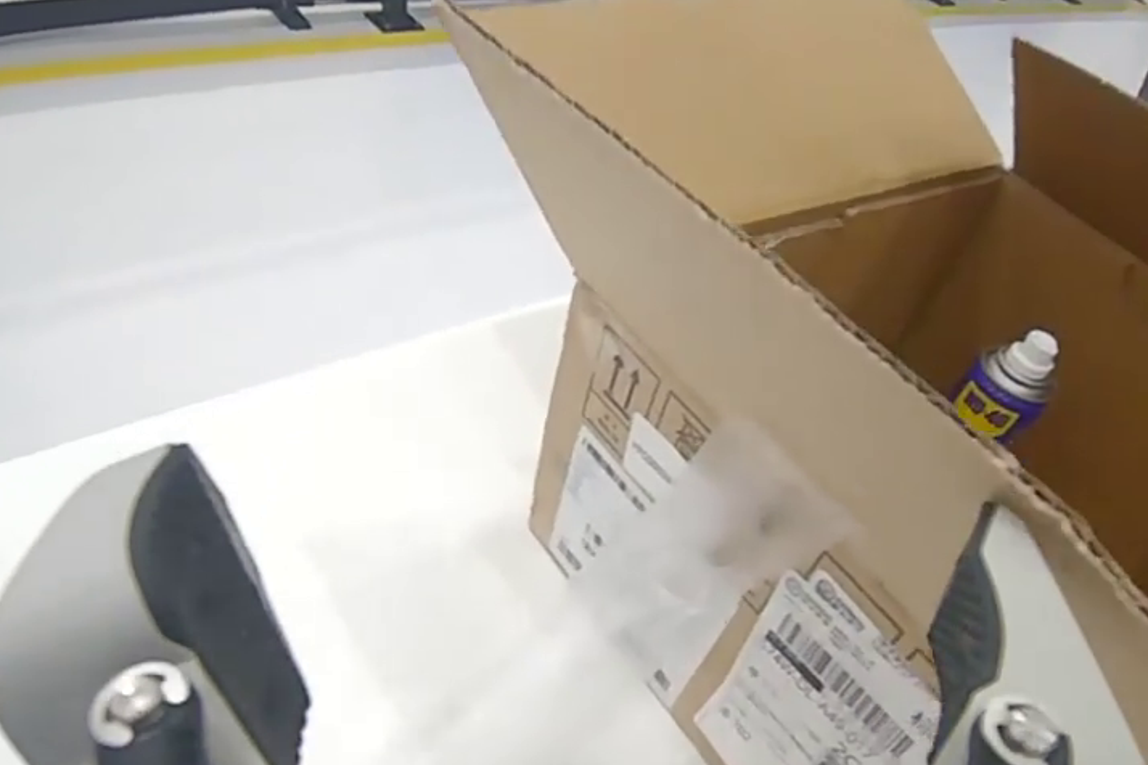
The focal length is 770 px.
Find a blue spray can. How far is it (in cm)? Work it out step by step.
Position in the image: (1000, 388)
Endpoints: (984, 355), (1041, 412)
Size in pixels = sqrt((1041 - 984)**2 + (412 - 355)**2) = 81 px
True size ~ 4.1 cm
Depth = focal length * true size / size in pixels = 770 * 4.1 / 81 = 39.0 cm
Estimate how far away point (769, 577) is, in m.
0.257
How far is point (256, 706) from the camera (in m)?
0.101
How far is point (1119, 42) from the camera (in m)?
3.691
